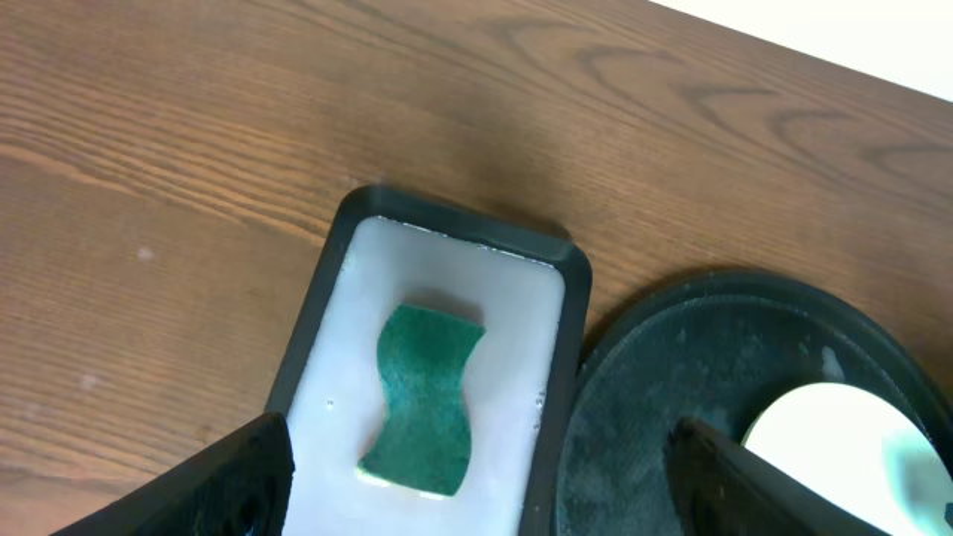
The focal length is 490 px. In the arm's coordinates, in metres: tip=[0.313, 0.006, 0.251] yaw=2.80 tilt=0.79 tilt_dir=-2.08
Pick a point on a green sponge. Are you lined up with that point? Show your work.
Green sponge: at (419, 456)
Where the gripper would land if it went straight down: (414, 432)
Error right in the image ≈ 0.004 m
Error up in the image ≈ -0.014 m
Image right, in the arm's axes = (cos(yaw), sin(yaw)) = (cos(2.80), sin(2.80)) = (-0.942, 0.335)
Image up, in the arm's axes = (-sin(yaw), cos(yaw)) = (-0.335, -0.942)
Move = error right · image right + error up · image up = 0.004 · (-0.942, 0.335) + (-0.014) · (-0.335, -0.942) = (0.001, 0.015) m
Goal = tip + move = (0.313, 0.006) + (0.001, 0.015) = (0.314, 0.021) m
Distance to move = √(0.001² + 0.015²) = 0.015 m
Lined up (within 0.02 m)? 0.015 < 0.02, so yes
